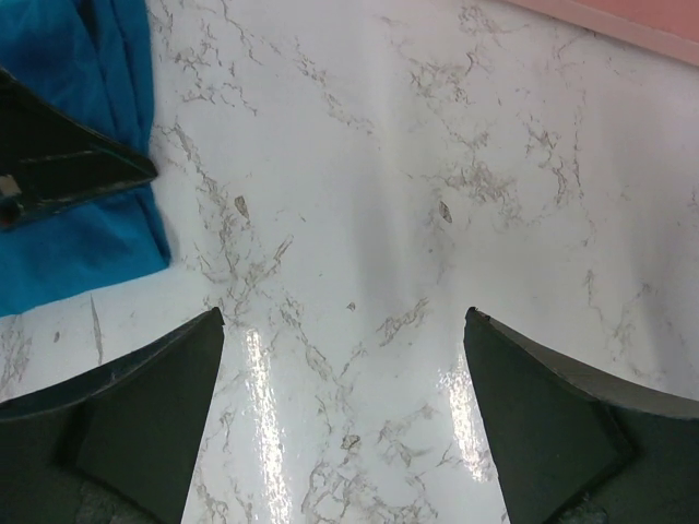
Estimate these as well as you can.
the blue cloth at pixel [79, 51] distance from fingertips: 26.5 cm
